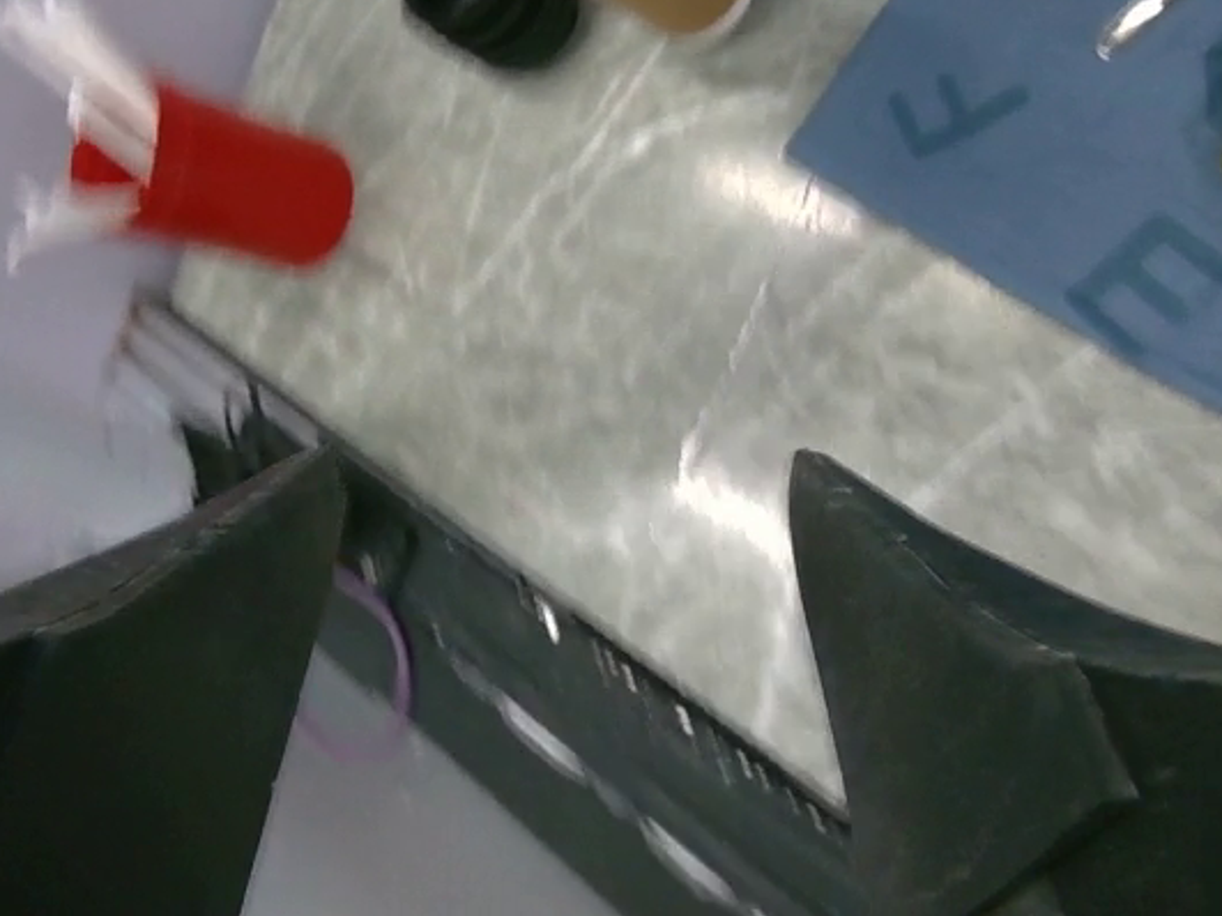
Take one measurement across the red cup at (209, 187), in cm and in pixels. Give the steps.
Real size ≈ 9.3 cm
Edges: (188, 243), (238, 112)
Size in pixels = √((238 - 188)² + (243 - 112)²) = 140 px
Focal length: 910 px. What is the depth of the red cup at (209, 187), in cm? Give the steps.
Distance from the camera = focal length × real size / size in pixels = 910 × 9.3 / 140 = 60.5 cm
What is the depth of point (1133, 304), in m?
0.387
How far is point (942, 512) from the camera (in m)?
0.425
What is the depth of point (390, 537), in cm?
60.1
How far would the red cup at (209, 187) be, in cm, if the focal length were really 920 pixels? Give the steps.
Distance from the camera = focal length × real size / size in pixels = 920 × 9.3 / 140 = 61.1 cm
